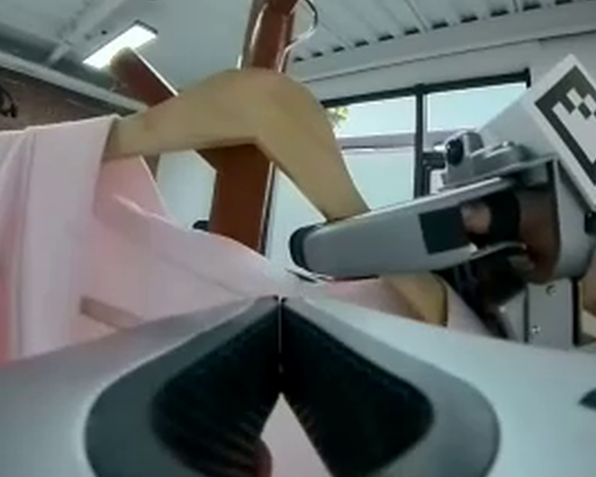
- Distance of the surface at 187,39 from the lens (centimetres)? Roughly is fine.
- I'd estimate 295 centimetres.
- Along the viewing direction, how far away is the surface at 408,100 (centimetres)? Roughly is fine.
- Around 307 centimetres.
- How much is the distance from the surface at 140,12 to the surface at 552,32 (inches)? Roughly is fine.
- Best guess: 138 inches.
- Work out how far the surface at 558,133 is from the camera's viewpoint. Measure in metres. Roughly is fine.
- The depth is 0.13 metres.
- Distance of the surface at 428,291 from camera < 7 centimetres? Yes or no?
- no
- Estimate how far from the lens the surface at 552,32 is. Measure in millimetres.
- 1911 millimetres.
